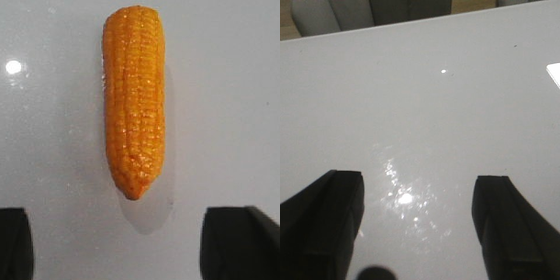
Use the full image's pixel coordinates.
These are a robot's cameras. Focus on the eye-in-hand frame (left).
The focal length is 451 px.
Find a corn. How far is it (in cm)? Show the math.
Position in the image: (134, 98)
Edge pixels: (132, 7), (136, 199)
Size in the image = sqrt((136 - 132)^2 + (199 - 7)^2) = 192 px
Physical size: about 13.1 cm
Distance = focal length * physical size / size in the image = 451 * 13.1 / 192 = 30.8 cm
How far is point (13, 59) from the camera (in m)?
0.35
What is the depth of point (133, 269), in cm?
28.6
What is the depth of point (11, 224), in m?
0.10
